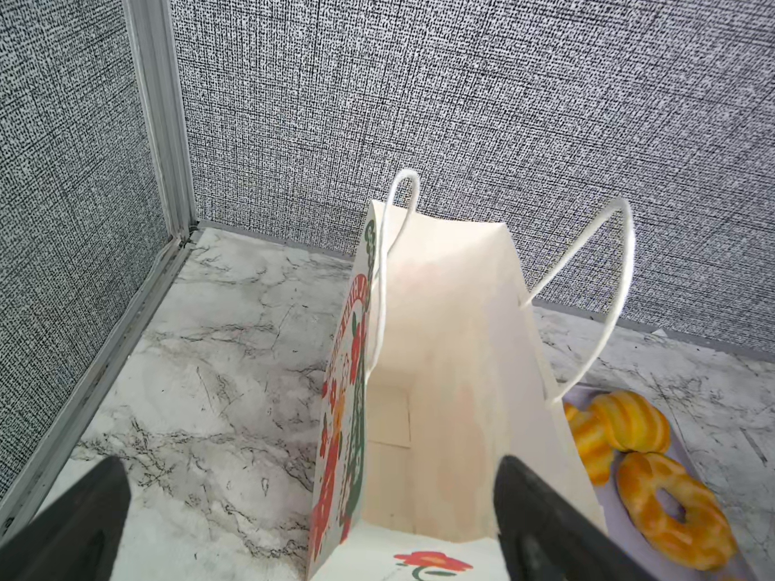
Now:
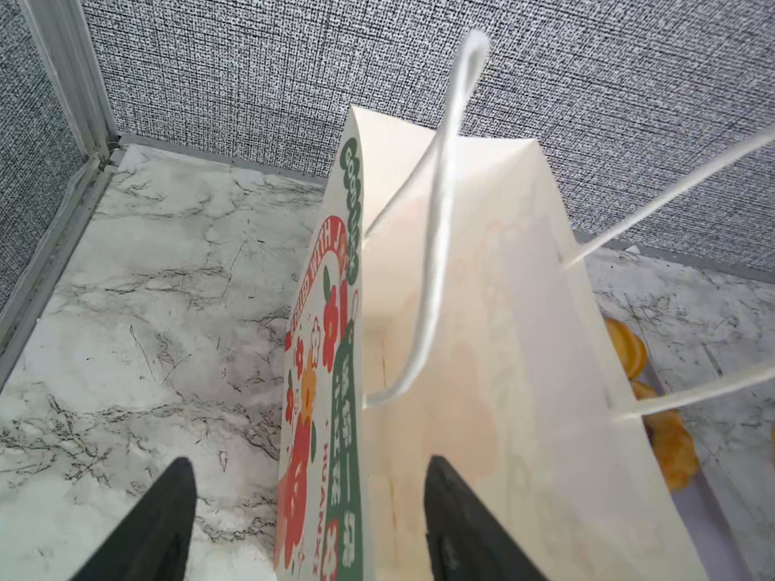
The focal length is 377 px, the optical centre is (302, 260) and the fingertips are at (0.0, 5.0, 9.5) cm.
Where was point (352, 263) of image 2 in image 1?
[369, 300]
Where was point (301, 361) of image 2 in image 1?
[334, 396]
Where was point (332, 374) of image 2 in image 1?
[355, 390]
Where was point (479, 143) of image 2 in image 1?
[464, 225]
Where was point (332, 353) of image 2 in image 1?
[355, 373]
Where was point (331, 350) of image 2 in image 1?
[355, 372]
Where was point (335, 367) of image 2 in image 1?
[357, 384]
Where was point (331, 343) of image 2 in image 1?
[355, 365]
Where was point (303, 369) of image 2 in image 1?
[335, 401]
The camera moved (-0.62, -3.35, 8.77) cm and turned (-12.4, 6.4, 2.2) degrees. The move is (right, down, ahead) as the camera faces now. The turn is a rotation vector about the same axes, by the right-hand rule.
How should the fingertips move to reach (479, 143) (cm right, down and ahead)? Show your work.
Match in image 1: (464, 225)
Lens distortion: small
Corrected for the turn = (464, 225) rotated by (12.4, -6.4, -2.2) degrees = (419, 137)
Parallax in x = 419 − 479 = -60 px
Pixels from centre = 419 − 302 = 117 px
Depth = (focal length × move right − pixels from centre × move ahead) / parallax = (377 × (-0.62) − 117 × 8.77) / (-60) = (-233.74 − 1026.09) / (-60) = -1259.83 / (-60) = 21.0 cm
Right of the camera ≈ 9.8 cm
Down from the camera ≈ -6.1 cm
Offset = (right, down, depth) − fingertips = (9.8, -6.1, 21.0) − (0.0, 5.0, 9.5) = (9.8, -11.1, 11.5) cm
Would closing now pinch that exact spot? no
